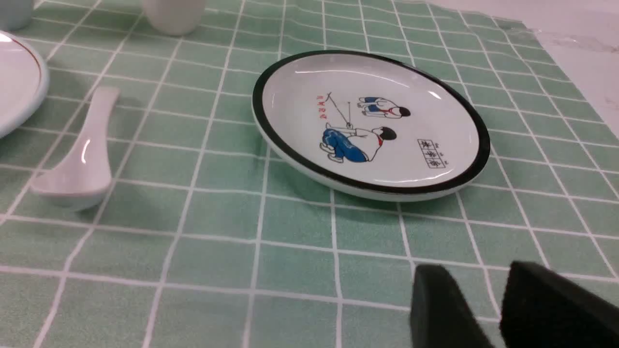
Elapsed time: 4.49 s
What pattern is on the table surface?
It has a grid of pale lines on a green background.
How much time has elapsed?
4.49 s
What depth does the camera see the cartoon plate at (370, 123) at in m? No need to be exact. Tell me briefly.
0.37 meters from the camera.
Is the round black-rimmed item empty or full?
Empty
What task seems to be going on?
Picking up or arranging tableware
Point (583, 204) closer than 0.2 meters to the lens? Reply YES or NO.
NO
